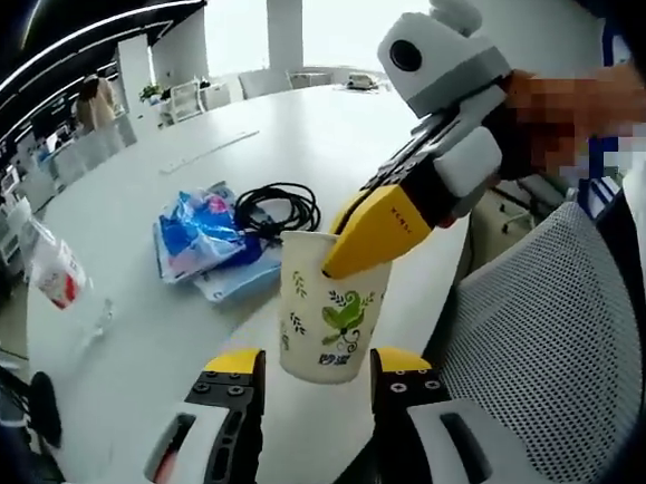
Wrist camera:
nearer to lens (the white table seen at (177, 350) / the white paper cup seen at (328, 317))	The white paper cup.
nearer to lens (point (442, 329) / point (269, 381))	Point (269, 381).
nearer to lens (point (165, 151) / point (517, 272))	Point (517, 272).
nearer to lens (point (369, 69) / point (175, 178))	Point (175, 178).
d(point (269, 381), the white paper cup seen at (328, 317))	4.0 inches.
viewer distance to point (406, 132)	25.1 inches.
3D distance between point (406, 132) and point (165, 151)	28.9 inches.
